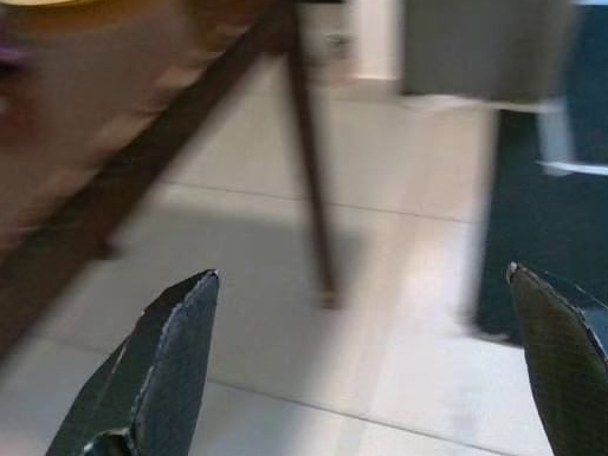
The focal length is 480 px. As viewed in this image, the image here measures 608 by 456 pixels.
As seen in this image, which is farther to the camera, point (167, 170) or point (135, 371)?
point (167, 170)

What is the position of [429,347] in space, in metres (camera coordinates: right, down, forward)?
(0.228, 0.217, 0.866)

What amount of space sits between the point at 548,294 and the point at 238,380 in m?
0.851

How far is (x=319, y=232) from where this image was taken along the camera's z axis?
0.834m

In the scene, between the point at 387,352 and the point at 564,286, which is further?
the point at 387,352

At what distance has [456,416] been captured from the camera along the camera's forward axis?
30.69 inches

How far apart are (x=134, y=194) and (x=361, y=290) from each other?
2.234 ft

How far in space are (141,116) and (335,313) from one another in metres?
0.673

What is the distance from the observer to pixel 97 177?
0.318 m

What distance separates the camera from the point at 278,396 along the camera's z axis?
2.793 ft

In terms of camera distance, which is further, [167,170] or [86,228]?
[167,170]

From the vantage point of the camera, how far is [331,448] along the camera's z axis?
78.0 centimetres

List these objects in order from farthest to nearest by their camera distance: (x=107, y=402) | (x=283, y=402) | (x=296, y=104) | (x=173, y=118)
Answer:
(x=283, y=402) → (x=296, y=104) → (x=173, y=118) → (x=107, y=402)

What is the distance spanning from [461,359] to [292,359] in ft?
0.996

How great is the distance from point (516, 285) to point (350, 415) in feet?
2.534

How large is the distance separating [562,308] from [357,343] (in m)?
0.837

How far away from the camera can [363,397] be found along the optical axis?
2.710 ft

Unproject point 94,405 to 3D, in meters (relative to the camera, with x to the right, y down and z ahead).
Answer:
(-0.030, 0.026, 0.071)

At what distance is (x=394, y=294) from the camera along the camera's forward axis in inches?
37.57

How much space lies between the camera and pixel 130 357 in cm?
7.8

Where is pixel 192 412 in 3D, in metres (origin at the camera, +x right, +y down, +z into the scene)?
(-0.021, 0.035, 0.092)

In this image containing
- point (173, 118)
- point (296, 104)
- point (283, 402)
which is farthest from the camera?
point (283, 402)

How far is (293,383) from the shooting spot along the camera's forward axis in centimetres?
86.4
